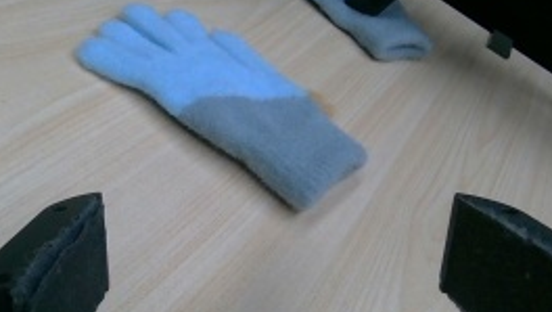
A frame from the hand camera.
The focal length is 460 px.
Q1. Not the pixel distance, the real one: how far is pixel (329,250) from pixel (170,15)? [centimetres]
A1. 14.6

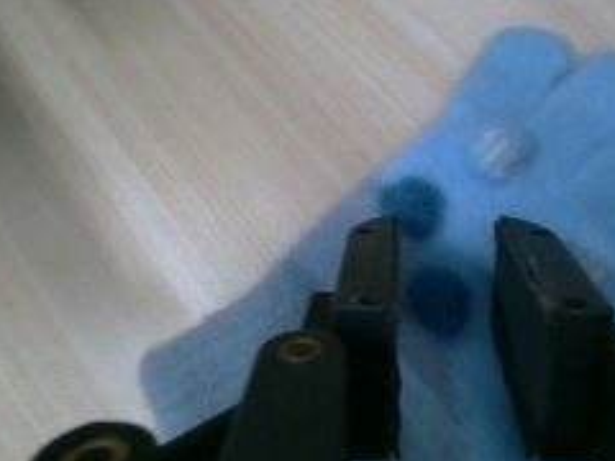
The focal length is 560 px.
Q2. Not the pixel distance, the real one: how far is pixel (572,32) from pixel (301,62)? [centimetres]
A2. 7.1

